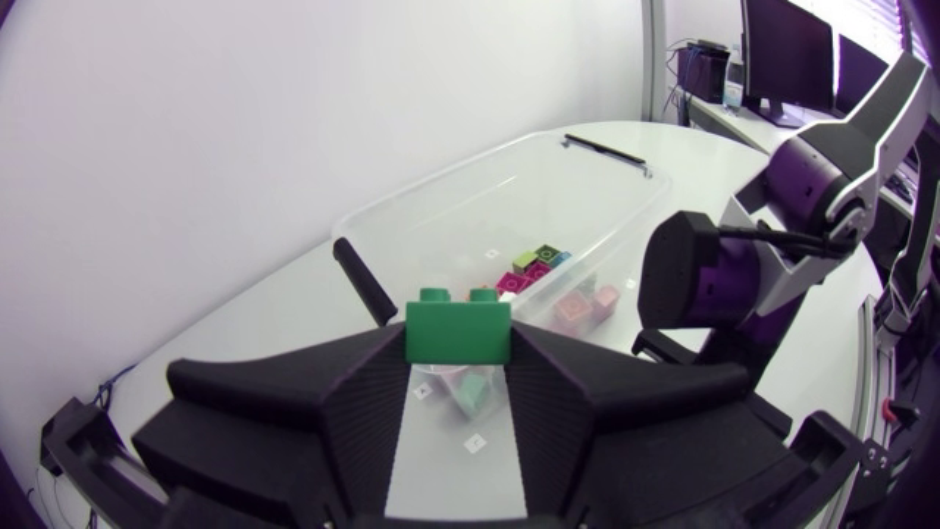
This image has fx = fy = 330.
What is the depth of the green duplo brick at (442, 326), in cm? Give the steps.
Real span: about 3.0 cm
Endpoints: (406, 326), (508, 326)
Span in pixels = 508 - 406 = 102 px
Distance from the camera = focal length * real span / span in pixels = 330 * 3.0 / 102 = 9.7 cm
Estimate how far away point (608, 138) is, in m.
0.773
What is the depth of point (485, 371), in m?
0.241
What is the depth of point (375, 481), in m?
0.061
